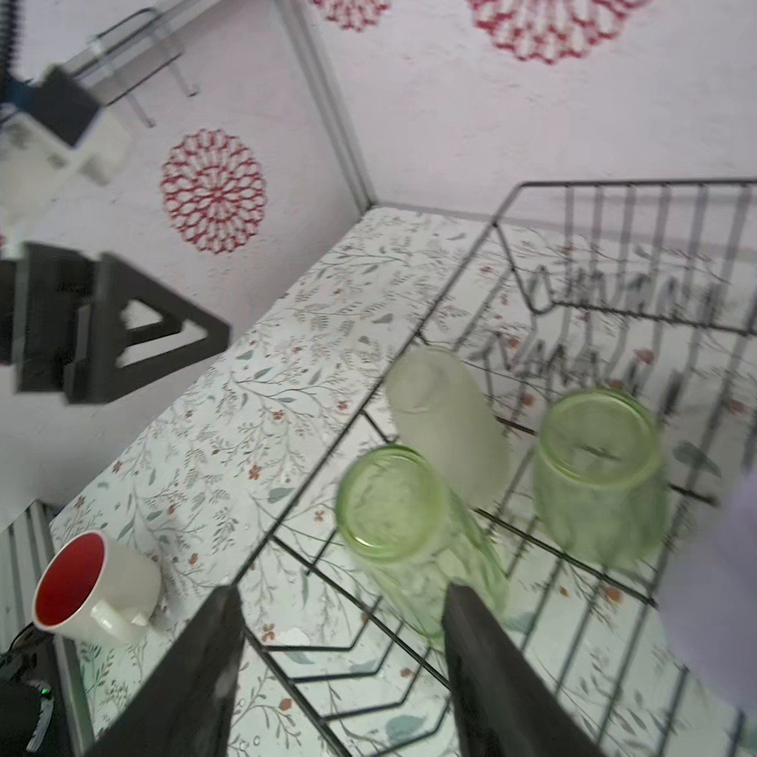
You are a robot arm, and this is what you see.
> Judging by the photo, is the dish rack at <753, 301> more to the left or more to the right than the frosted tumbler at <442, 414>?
right
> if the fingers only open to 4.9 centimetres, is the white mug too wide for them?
Yes
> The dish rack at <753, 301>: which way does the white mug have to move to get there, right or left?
right
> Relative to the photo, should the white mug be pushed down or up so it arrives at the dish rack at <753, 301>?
up
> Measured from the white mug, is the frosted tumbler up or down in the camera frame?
up
